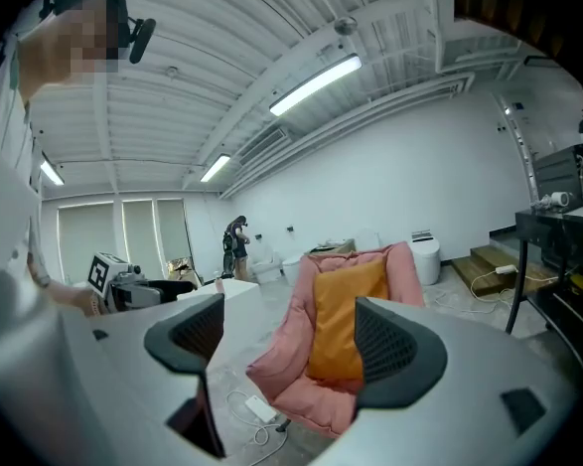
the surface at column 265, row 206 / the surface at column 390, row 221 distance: 282 centimetres
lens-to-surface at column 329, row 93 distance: 168 centimetres
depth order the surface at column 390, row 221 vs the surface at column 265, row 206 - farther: The surface at column 265, row 206
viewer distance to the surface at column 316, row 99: 178 centimetres
